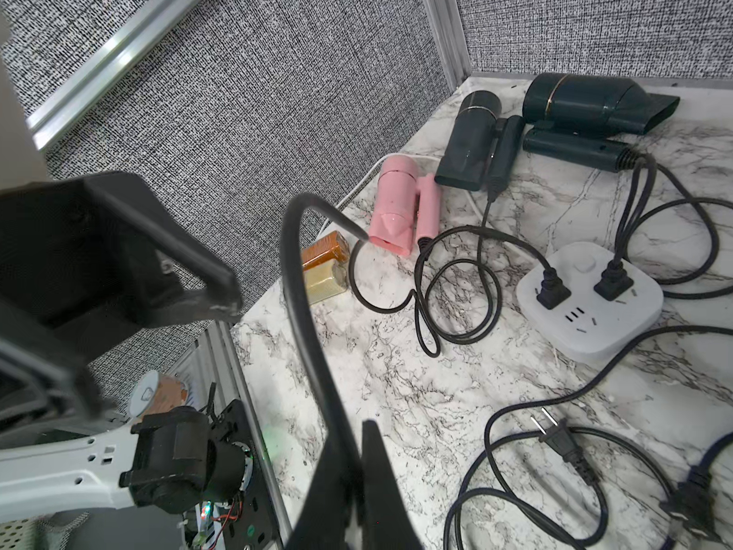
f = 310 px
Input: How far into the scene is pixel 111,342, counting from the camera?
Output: Approximately 131 mm
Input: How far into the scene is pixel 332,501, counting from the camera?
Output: Approximately 64 mm
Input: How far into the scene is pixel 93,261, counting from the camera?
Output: Approximately 120 mm
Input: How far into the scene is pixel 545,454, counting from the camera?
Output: Approximately 291 mm
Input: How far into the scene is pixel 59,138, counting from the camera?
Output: Approximately 408 mm
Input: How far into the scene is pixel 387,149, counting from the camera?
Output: Approximately 728 mm
